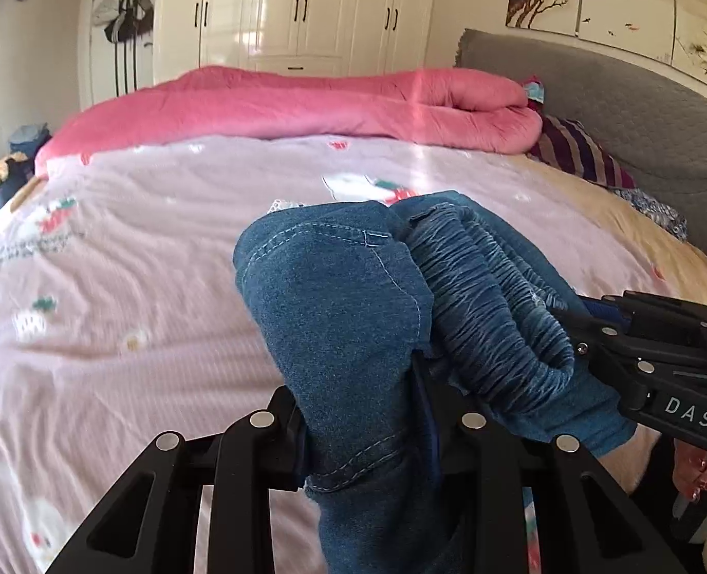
Operator: Identify the one closer to the camera: pixel column 323, row 379 or the pink printed bedsheet at column 135, row 291.
Robot: pixel column 323, row 379
Operator: What's the camera's distance to the folded pants at column 346, row 327? Report lengths in millimetres.
Robot: 99
Operator: Any rolled pink quilt in view?
Robot: yes
